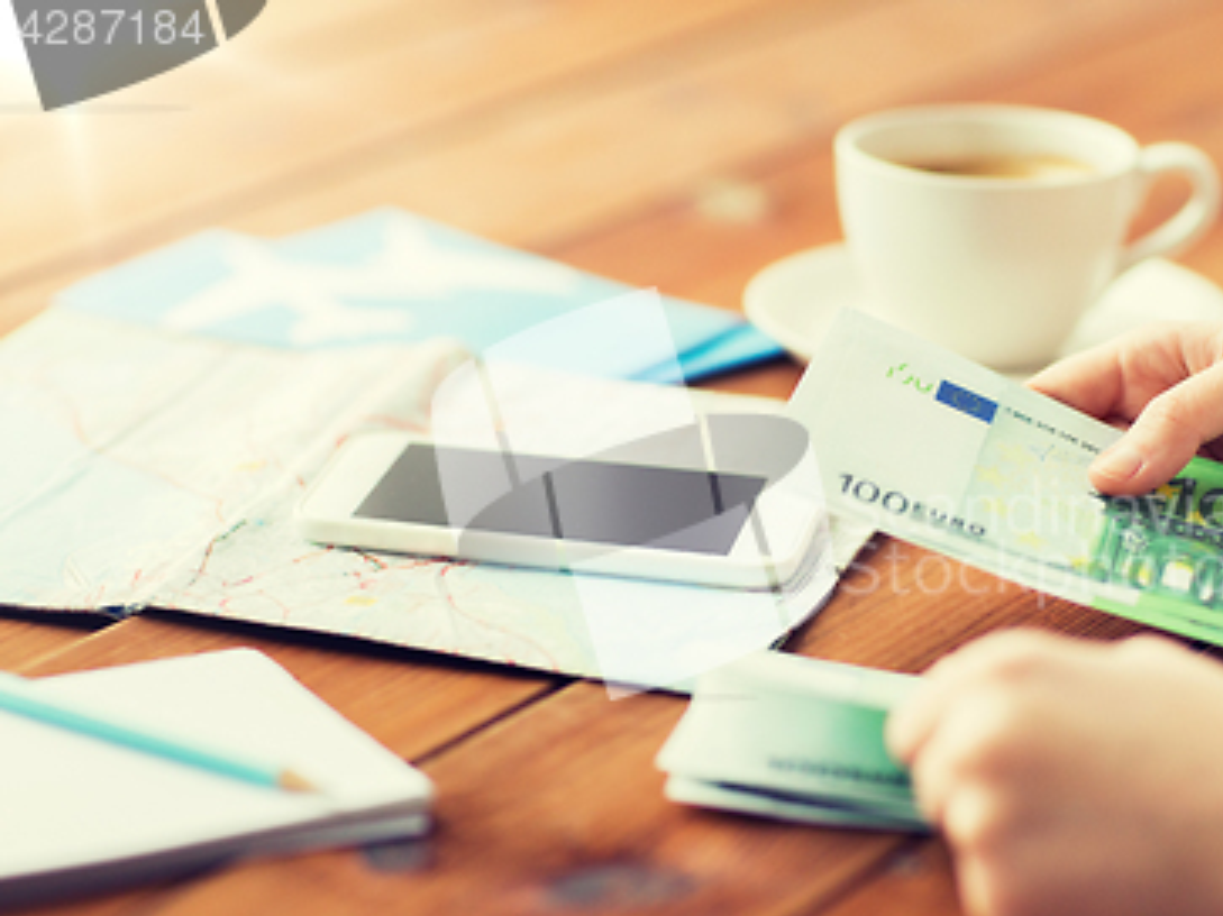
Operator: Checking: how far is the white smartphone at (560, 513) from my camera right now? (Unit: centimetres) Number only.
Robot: 43.7
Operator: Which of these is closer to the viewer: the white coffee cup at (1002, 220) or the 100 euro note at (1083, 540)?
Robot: 100 euro note
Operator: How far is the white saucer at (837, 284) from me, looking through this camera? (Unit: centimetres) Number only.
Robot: 56.8
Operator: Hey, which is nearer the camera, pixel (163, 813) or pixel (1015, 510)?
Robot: pixel (163, 813)
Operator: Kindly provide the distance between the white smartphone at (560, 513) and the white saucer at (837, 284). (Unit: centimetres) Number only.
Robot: 16.0
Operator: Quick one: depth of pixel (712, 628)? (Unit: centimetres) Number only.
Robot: 41.2
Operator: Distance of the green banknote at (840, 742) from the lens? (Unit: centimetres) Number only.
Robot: 37.8
